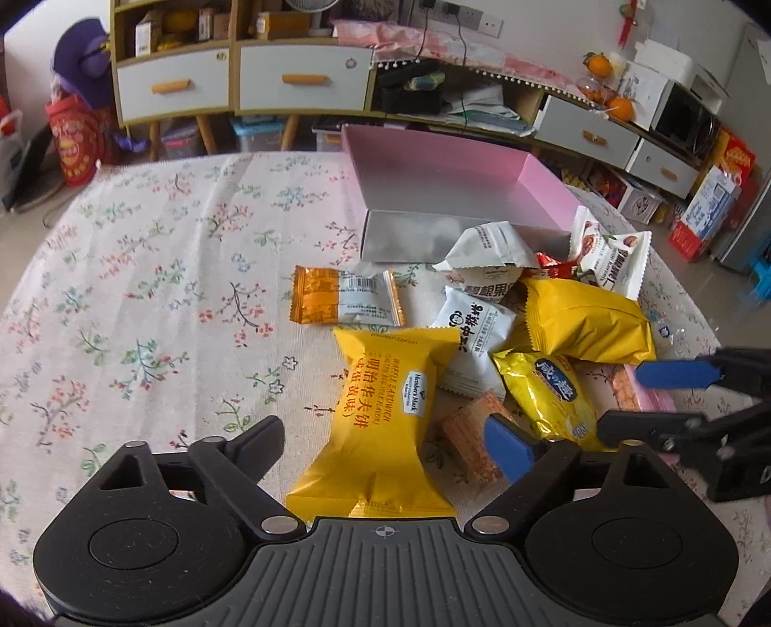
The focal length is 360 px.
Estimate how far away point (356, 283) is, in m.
0.245
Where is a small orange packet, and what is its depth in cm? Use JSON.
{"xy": [325, 294], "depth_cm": 23.8}
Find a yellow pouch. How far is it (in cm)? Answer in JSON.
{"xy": [571, 319], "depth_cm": 19.9}
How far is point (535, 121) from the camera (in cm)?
97.6
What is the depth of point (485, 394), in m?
0.190
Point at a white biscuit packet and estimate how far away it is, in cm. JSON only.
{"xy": [483, 323], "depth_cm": 23.1}
